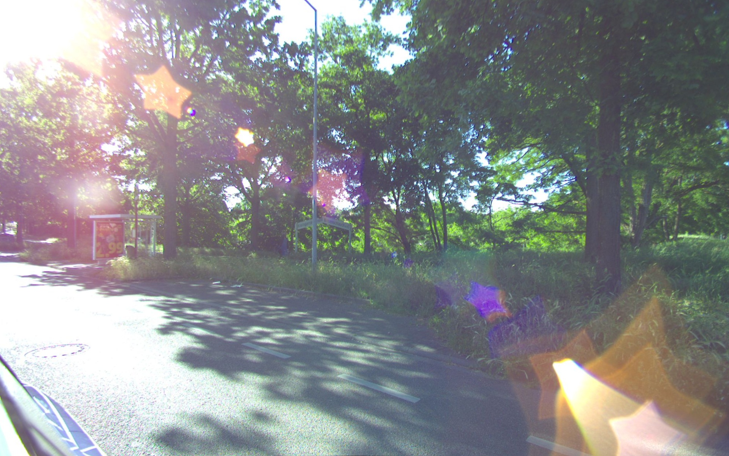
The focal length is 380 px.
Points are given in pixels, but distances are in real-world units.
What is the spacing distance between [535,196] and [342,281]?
2074cm

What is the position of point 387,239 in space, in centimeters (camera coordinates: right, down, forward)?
(181, 92, 2969)

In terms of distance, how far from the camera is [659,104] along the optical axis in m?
4.42

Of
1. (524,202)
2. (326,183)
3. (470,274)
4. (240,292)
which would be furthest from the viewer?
(524,202)

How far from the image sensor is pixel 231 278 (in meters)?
11.9

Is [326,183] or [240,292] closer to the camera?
[240,292]

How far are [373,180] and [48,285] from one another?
11.2m

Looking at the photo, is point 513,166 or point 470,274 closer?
point 470,274

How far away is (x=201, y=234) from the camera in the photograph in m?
33.4

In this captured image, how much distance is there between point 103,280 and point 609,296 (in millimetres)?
14944

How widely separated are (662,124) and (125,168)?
30588 millimetres

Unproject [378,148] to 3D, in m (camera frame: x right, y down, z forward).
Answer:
(0.64, -3.54, 17.39)

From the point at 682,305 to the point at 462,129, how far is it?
3.49 meters

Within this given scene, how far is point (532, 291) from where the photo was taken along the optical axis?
5.70 m

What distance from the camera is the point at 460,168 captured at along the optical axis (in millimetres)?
25421

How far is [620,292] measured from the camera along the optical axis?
5.19m

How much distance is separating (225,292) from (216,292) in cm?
34

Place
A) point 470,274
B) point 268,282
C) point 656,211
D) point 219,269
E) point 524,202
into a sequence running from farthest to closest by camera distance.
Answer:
point 656,211, point 524,202, point 219,269, point 268,282, point 470,274

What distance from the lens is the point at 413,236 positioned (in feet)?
93.8

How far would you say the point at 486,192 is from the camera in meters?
21.3

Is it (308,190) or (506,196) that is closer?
(308,190)

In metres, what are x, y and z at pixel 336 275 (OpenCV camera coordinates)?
(-0.74, 1.21, 10.00)

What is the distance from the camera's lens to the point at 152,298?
9.40 metres
